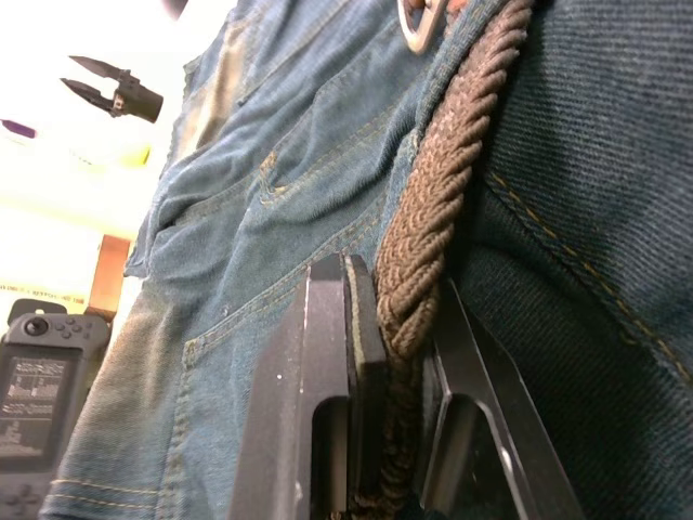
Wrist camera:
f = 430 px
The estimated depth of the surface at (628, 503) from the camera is 7.5 cm.
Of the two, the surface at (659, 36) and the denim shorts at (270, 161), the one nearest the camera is the surface at (659, 36).
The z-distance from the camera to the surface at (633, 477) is 7.6 cm.
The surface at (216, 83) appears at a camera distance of 38.4 cm.
